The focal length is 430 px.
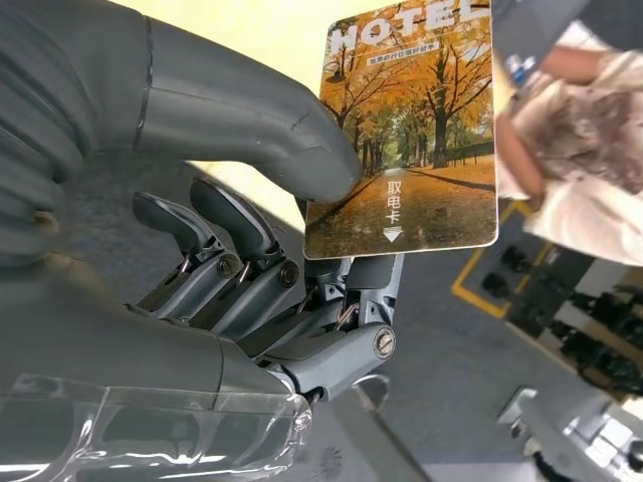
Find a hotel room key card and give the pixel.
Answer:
(408, 132)

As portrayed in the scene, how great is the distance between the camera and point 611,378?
1.622 metres

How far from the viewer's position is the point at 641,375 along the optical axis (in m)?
1.546

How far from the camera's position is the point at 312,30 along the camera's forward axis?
1.485ft

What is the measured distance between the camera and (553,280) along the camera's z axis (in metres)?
1.934

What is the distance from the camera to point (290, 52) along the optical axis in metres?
0.453

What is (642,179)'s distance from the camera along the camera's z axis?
819 millimetres

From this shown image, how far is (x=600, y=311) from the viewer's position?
5.846 ft

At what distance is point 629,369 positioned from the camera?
1583 millimetres
